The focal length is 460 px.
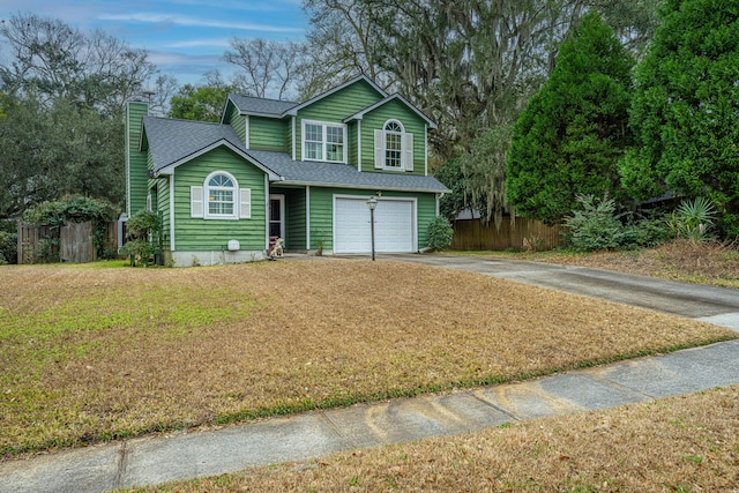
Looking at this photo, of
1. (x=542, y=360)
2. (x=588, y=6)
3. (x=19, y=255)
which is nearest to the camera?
(x=542, y=360)

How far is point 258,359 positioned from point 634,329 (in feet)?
15.5

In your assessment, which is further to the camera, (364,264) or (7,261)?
(7,261)

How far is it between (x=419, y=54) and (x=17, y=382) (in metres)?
22.3

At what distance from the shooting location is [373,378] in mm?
4488

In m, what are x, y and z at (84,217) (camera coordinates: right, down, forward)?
(-10.08, -1.02, 16.41)

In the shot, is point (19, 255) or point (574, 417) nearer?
point (574, 417)

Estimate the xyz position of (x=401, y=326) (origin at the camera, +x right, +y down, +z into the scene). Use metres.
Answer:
(0.42, 1.06, 6.15)

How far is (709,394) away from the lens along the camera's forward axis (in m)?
3.95

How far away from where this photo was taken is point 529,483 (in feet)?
8.46

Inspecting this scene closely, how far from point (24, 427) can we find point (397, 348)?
3.45m

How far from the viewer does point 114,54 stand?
97.1 feet

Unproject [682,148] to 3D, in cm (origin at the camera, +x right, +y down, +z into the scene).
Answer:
(775, -243, 1145)

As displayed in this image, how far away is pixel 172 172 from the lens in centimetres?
1225

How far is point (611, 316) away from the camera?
655cm

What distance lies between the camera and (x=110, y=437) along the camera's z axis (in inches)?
135

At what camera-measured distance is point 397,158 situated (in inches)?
714

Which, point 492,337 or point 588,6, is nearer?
point 492,337

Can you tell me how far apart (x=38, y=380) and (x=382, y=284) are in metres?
5.50

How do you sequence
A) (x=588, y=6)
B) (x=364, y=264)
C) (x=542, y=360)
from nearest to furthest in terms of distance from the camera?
1. (x=542, y=360)
2. (x=364, y=264)
3. (x=588, y=6)

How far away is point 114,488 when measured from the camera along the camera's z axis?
8.96ft

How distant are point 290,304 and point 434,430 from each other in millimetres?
4149

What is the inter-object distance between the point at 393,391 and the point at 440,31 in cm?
2197
